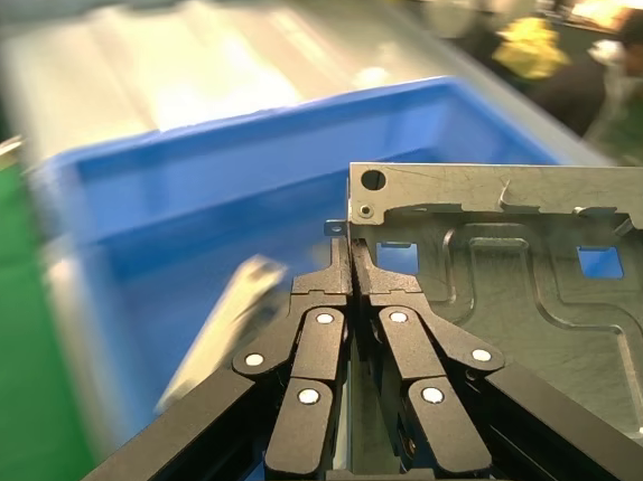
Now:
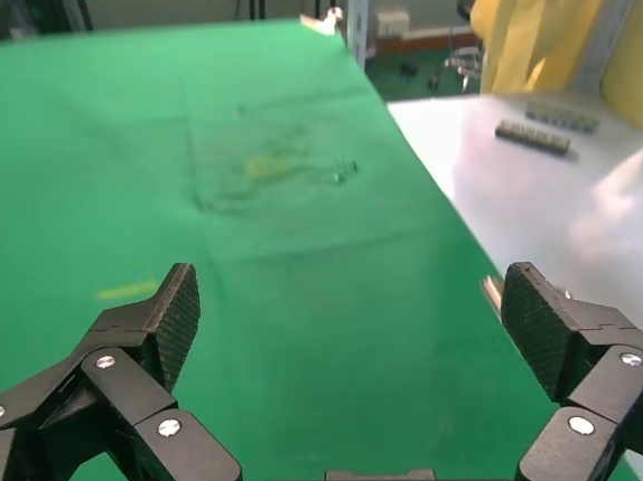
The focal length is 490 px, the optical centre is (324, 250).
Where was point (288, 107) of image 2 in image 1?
out of view
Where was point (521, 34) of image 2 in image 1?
hidden
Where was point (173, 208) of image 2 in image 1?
out of view
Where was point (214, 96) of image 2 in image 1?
out of view
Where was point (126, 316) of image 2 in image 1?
on the gripper
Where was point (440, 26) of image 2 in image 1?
hidden
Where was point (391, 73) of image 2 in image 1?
hidden
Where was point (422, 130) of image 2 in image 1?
hidden
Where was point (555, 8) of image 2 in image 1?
hidden
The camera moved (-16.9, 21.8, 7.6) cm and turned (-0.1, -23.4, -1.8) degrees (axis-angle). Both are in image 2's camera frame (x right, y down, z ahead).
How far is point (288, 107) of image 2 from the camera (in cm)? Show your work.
Match in image 1: out of view, so can't triangulate
Estimated depth ≈ 62.7 cm
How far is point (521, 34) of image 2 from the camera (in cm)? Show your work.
Match in image 1: hidden, so can't triangulate
Estimated depth ≈ 84.5 cm
